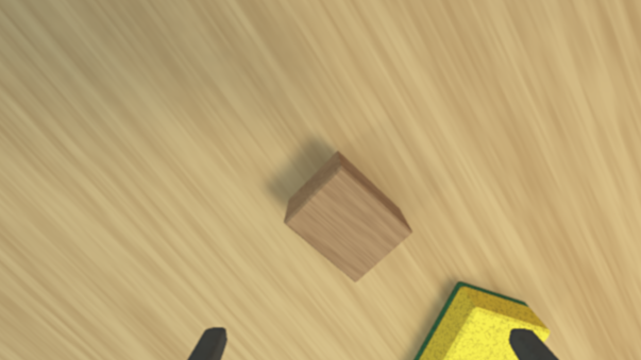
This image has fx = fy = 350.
Camera distance of the point at (499, 133)?
Answer:
The scene depth at the point at (499, 133) is 9.4 in.
Along the tool's pointing axis, how far past the tip is the sponge located at (475, 333)?
Answer:
Projected onto the approach axis, the distance from the fingertips to the sponge located at (475, 333) comes to 4.8 in.
How far away from the fingertips is the point at (403, 17)?
Answer:
The point at (403, 17) is located 7.4 in from the end effector's fingertips.
Measure the gap from the fingertips to the block located at (346, 218).
Answer:
The block located at (346, 218) lies roughly 4.4 in from the fingertips.
State the lateral offset of the sponge located at (475, 333) with respect to the gripper tips.
Answer:
The left/right displacement of the sponge located at (475, 333) relative to the tool tip is 3.6 in to the right.
What move in the plane at right angles to the fingers makes the tool tip face the point at (329, 135) head-on?
Answer:
Relative to where the gripper currently aims, the point at (329, 135) lies 0.5 in to the left and 1.3 in up.
By how much should the gripper move forward to bring its tips level with the point at (329, 135)?
Answer:
Depth-wise, along the approach, the point at (329, 135) lies in front of the fingers by 5.9 in.
